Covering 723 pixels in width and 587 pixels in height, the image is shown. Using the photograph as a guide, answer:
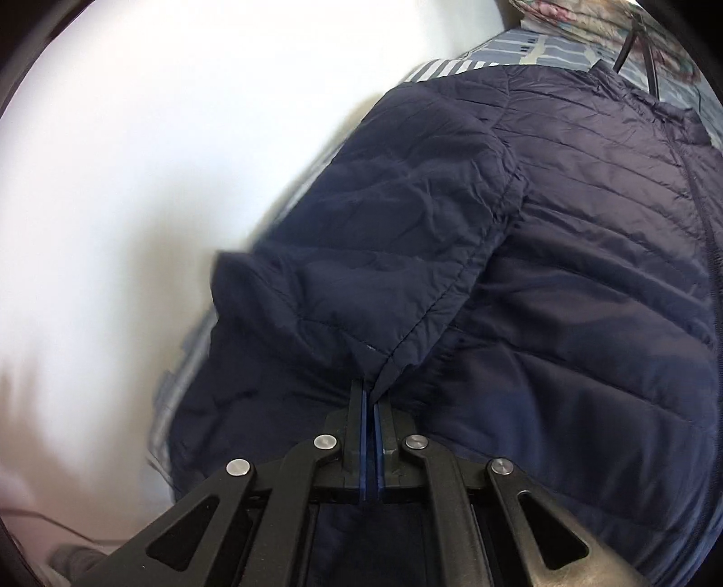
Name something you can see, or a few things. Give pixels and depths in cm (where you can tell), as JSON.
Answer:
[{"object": "jacket", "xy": [588, 271]}, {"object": "sleeve cuff", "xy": [384, 361], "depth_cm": 11.1}]

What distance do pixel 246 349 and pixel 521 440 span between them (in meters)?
0.16

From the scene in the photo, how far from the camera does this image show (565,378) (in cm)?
11.3

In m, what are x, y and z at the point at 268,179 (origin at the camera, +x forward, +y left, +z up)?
(0.205, 0.081, 0.111)

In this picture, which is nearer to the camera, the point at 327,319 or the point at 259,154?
the point at 327,319

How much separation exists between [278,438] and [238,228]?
162 millimetres

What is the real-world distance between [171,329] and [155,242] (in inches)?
2.76

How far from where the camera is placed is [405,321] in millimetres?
116

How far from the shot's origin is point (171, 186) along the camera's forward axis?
0.468ft

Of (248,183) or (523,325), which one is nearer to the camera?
(523,325)

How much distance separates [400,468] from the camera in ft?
0.23

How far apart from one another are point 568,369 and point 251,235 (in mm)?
245

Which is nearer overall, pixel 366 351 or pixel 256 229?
pixel 366 351

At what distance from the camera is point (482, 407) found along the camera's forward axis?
0.12 metres

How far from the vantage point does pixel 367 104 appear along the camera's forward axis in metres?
0.25

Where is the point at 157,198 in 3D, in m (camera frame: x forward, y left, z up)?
(0.138, 0.141, 0.076)

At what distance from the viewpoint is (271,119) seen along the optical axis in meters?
0.18

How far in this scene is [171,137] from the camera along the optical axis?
0.13m
